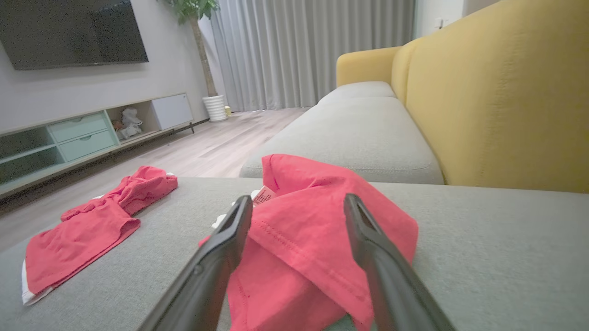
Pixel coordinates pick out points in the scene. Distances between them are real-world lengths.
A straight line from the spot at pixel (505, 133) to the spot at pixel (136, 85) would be 122.9 inches long.
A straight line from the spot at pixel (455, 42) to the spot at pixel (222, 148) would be 73.3 inches long.
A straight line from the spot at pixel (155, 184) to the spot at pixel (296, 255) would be 14.1 inches long.
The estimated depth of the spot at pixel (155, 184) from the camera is 16.4 inches.
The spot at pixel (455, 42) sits 22.7 inches from the camera.
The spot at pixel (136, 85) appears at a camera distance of 96.5 inches.
